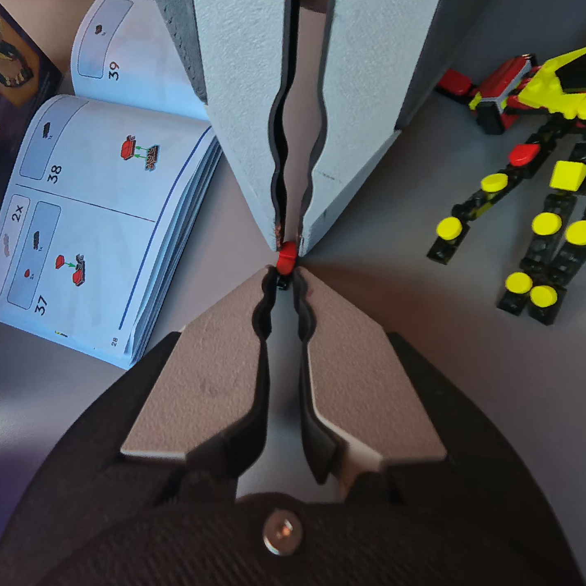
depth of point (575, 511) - 0.12 meters
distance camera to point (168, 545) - 0.05 meters
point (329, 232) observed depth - 0.16 meters
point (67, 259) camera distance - 0.16 meters
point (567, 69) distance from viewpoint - 0.12 meters
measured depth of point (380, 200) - 0.16 meters
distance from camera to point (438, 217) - 0.15 meters
